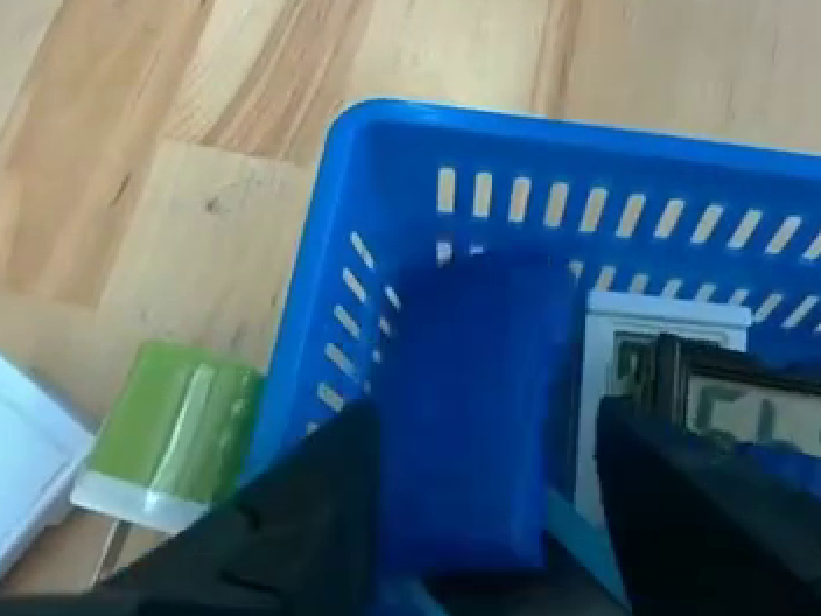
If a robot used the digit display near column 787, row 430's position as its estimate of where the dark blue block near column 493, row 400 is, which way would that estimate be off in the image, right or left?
Right

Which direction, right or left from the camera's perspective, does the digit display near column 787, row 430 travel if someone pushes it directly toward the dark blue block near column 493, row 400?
Left

